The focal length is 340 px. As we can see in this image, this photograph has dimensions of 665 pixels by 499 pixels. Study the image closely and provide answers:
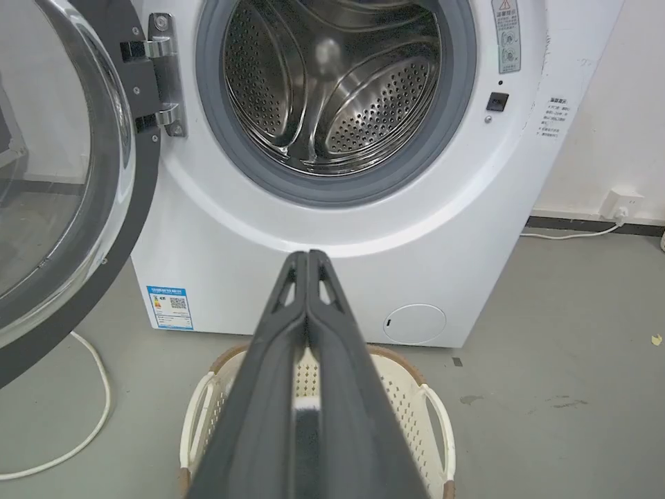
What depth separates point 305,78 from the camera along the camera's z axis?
2.337ft

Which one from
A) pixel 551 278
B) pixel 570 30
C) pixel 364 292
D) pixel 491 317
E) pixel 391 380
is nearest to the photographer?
pixel 570 30

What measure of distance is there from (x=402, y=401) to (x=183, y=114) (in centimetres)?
48.9

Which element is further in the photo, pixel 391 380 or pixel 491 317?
pixel 491 317

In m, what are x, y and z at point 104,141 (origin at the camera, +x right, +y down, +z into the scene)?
(-0.213, -0.101, 0.299)

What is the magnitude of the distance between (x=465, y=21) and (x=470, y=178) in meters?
0.194

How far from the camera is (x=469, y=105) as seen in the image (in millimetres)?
426

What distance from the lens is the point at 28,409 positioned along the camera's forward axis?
1.679ft

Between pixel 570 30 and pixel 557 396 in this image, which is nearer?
pixel 570 30

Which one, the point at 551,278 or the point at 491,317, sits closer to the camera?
the point at 491,317

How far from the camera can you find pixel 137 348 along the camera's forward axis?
24.66 inches

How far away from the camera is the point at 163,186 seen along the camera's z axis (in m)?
0.458

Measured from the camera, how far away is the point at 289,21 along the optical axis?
64.2 centimetres

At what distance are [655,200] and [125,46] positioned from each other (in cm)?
149.1

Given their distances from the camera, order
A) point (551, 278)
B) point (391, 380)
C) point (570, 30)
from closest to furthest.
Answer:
point (570, 30) < point (391, 380) < point (551, 278)

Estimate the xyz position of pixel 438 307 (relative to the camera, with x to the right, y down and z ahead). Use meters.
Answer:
(0.183, 0.102, 0.605)

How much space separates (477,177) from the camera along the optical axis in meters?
0.475

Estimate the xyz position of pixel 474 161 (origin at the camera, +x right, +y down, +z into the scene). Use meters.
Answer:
(0.192, -0.120, 0.465)

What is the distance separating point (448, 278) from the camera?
0.565 metres

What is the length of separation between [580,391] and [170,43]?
88.6 cm

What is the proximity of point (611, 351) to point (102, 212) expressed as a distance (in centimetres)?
96.8

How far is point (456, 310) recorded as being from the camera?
0.613 m

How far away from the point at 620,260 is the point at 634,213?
188mm
